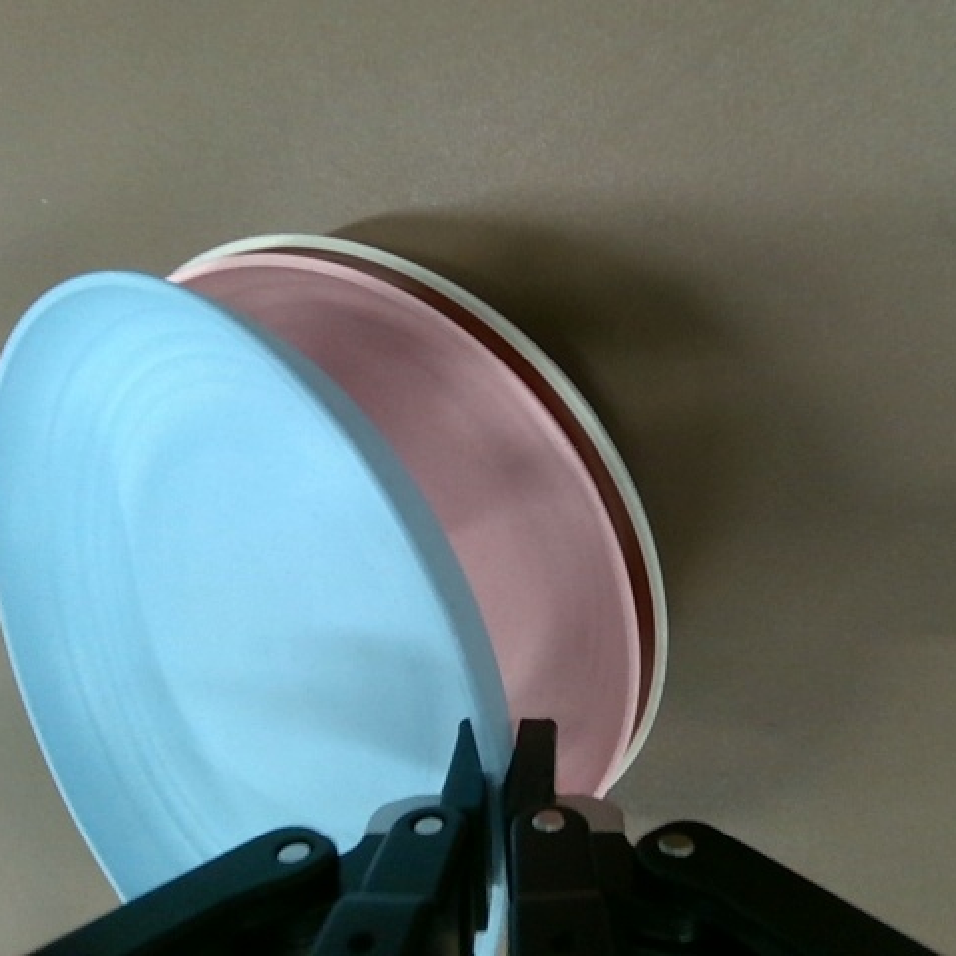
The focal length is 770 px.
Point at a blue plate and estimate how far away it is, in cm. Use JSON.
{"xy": [249, 648], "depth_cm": 21.4}
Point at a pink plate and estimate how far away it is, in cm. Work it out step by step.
Location: (506, 467)
Endpoints: (305, 252), (653, 711)
Apparent size = sqrt((653 - 305)^2 + (711 - 252)^2) = 576 px
Physical size ≈ 14.9 cm
Depth = focal length * physical size / apparent size = 770 * 14.9 / 576 = 19.9 cm
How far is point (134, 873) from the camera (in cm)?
22.4
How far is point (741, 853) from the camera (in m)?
0.107
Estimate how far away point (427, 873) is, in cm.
10.4
